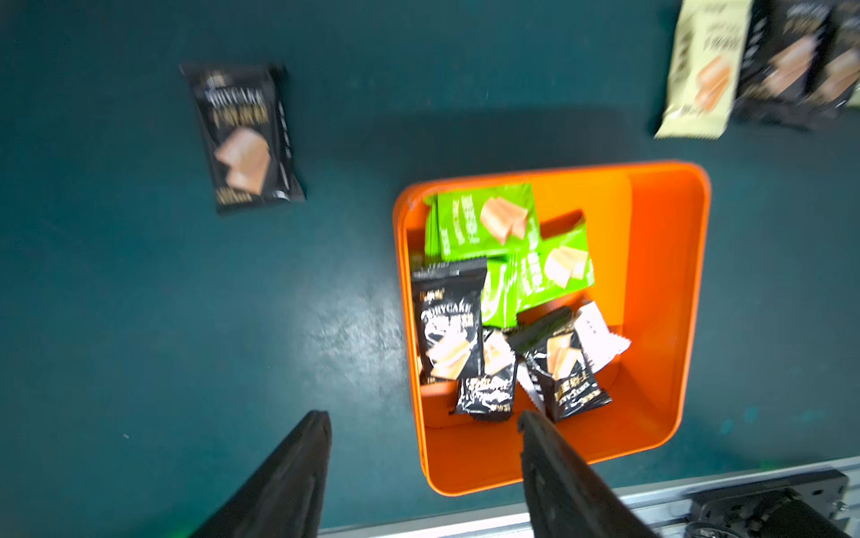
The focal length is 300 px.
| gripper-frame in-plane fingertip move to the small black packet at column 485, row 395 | Right by 4.4 cm, down by 9.4 cm. |
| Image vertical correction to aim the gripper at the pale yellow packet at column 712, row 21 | Up. |
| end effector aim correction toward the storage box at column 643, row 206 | Right by 15.7 cm, up by 2.3 cm. |
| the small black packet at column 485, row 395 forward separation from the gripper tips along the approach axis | 9.4 cm. |
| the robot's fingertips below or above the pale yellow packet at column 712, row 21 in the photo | Below. |
